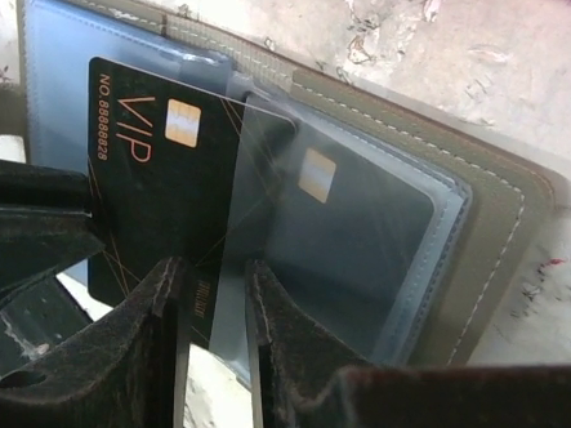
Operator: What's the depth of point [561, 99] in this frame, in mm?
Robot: ~99 millimeters.
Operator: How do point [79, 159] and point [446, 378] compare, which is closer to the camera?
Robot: Point [446, 378].
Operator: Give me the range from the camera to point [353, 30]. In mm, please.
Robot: ~117 millimeters.
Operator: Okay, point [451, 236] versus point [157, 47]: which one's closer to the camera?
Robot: Point [451, 236].
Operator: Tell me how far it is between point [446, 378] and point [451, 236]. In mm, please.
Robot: ~81 millimeters.
